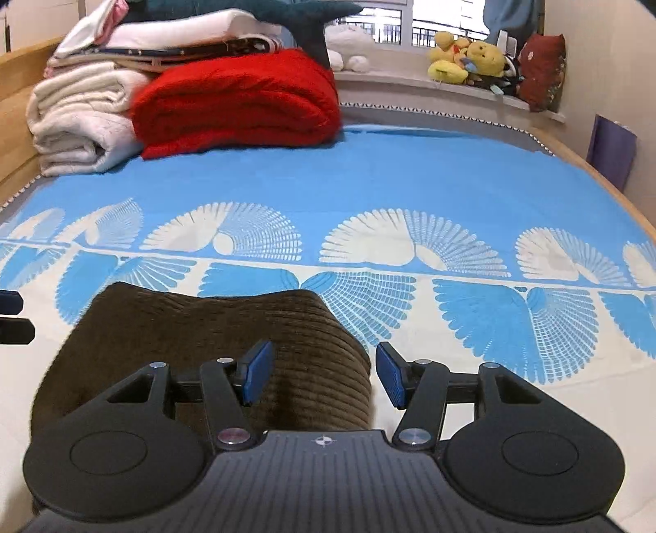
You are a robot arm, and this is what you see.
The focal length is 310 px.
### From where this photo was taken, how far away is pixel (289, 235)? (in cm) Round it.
45

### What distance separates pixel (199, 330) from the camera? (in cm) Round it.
21

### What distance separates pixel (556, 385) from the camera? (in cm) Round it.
25

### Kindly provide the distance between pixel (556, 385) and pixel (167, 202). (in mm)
702

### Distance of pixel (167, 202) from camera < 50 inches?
yes

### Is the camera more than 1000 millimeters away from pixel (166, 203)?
no

